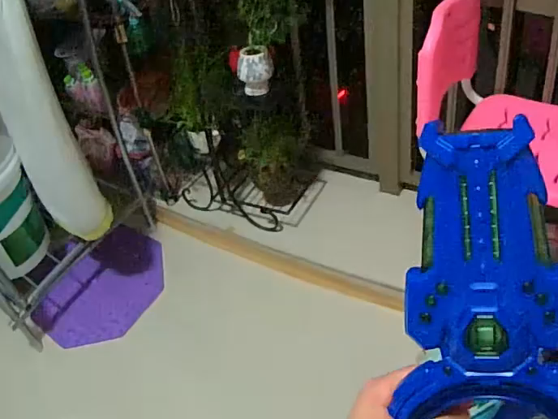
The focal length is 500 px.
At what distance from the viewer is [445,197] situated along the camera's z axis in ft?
0.874

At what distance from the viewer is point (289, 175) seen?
5.181ft

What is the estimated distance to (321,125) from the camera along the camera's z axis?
1663 millimetres

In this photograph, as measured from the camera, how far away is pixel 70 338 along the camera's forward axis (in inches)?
59.14

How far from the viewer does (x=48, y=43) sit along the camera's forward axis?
177.5 centimetres

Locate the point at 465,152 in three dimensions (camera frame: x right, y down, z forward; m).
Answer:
(0.100, -0.030, 0.253)

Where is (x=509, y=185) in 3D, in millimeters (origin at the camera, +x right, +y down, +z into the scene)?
(122, -12, 247)

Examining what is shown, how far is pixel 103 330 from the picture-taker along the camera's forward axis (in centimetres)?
150.8

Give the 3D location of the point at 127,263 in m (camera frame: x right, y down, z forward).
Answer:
(-0.541, 0.194, 1.707)

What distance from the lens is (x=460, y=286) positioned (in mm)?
272

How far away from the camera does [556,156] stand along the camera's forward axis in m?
0.991

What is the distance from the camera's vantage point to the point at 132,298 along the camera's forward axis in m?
1.601
